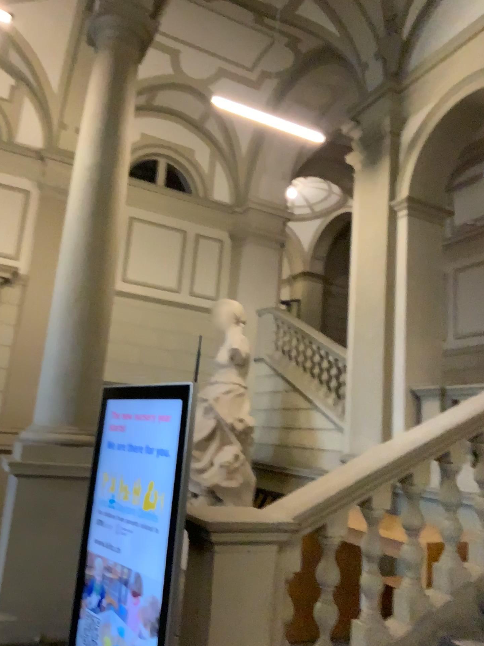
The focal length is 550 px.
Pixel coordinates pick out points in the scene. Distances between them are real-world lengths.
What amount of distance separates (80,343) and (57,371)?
332 mm

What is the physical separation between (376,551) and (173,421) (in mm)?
1336

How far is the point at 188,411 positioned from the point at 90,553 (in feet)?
3.03

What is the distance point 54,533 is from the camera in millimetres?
4258

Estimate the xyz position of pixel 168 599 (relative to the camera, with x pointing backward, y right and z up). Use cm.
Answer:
(-201, -27, -102)

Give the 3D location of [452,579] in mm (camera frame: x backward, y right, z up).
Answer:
(-3017, 1163, -1416)

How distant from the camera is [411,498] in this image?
9.49 feet

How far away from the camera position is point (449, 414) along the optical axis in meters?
3.09

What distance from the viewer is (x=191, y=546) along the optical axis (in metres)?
2.30

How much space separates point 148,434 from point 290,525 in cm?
76

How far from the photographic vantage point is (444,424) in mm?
3015

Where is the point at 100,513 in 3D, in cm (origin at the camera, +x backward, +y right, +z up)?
(-251, -65, -88)

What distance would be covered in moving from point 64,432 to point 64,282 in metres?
1.27

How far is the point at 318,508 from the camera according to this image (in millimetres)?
2545

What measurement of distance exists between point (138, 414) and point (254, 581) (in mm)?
869

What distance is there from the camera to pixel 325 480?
103 inches

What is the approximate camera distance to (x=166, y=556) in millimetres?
2064

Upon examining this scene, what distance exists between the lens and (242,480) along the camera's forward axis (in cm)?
266
